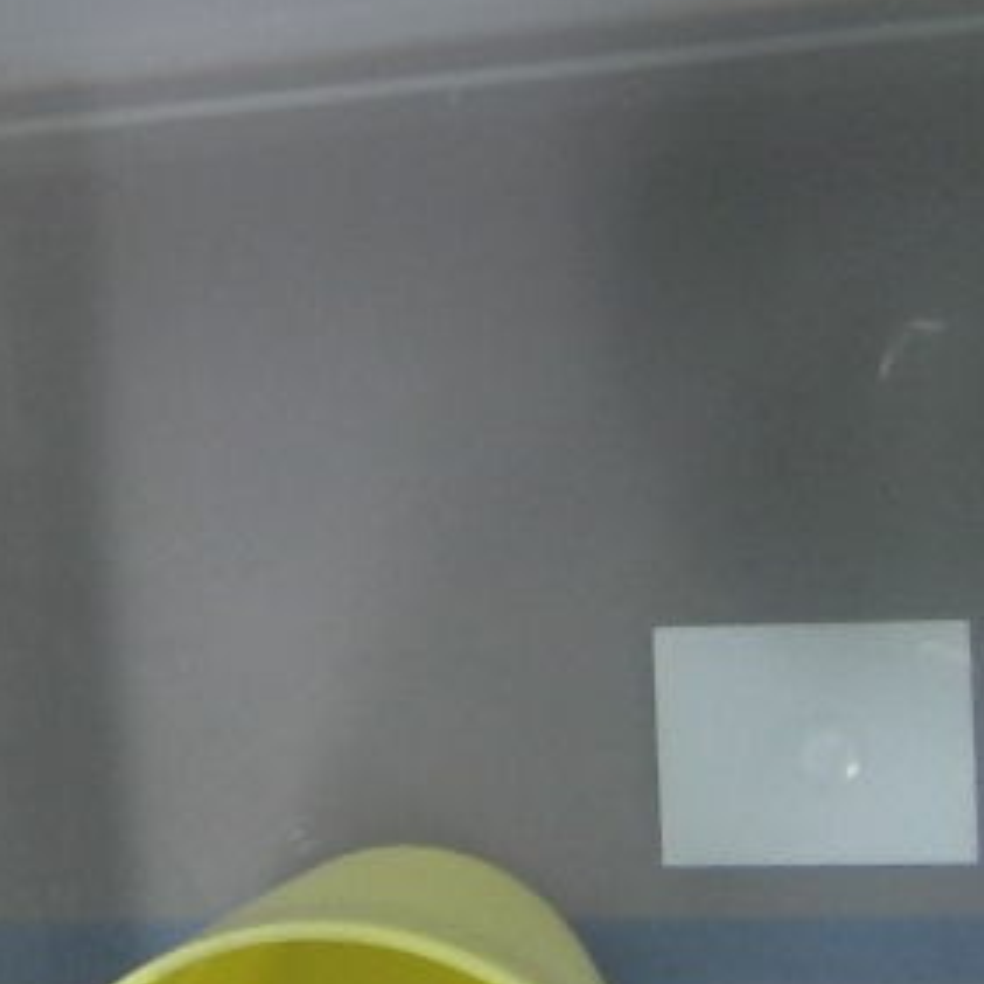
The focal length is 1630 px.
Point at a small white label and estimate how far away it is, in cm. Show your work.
Position in the image: (814, 744)
Opposite edges: (660, 742), (971, 742)
Size in the image = 971 - 660 = 311 px
Physical size ≈ 4.4 cm
Distance from the camera = focal length · physical size / size in the image = 1630 · 4.4 / 311 = 23.1 cm
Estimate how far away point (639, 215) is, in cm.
24.1
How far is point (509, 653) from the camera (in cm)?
24.2
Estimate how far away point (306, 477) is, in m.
0.245
